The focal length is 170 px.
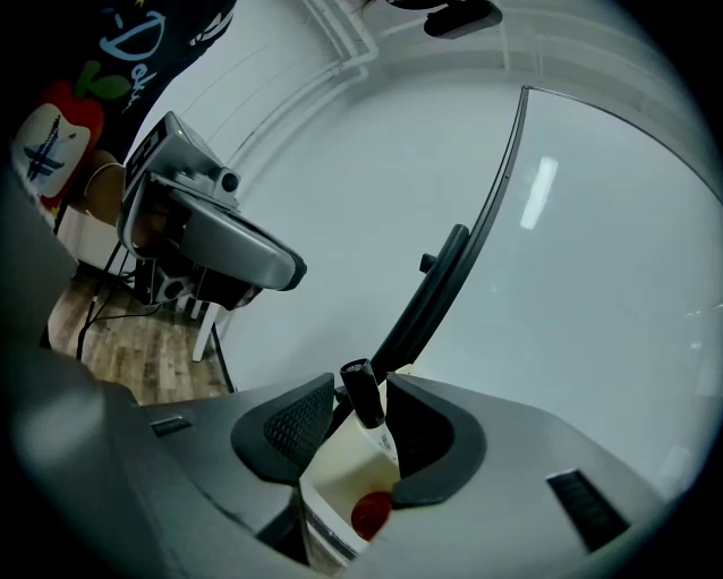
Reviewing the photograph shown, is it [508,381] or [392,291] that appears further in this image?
[392,291]

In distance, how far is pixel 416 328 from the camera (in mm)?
172

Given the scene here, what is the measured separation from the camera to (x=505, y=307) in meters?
0.141

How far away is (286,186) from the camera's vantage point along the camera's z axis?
3.616ft

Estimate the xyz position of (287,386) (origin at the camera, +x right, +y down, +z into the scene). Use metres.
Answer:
(-0.040, 0.052, 0.081)

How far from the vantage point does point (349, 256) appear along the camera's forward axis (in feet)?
2.174

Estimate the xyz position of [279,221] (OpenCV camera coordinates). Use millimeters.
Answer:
(-522, -432, 985)

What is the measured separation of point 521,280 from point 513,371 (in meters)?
0.091

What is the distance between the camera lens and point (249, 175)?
1.029 meters

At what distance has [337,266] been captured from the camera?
2.224 ft

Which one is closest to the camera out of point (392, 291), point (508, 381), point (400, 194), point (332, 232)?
point (508, 381)

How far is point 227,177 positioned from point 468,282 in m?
0.252

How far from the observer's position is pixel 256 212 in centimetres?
118.9

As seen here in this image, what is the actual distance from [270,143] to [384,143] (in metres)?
0.934

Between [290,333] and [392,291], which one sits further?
[290,333]

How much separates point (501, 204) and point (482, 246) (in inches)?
2.66

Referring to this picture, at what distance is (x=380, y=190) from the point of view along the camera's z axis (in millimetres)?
687

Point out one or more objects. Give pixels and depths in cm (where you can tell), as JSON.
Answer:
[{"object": "whiteboard marker", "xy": [363, 399], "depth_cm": 9.9}, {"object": "white box", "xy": [321, 476]}, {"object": "red cap", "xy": [369, 514]}]
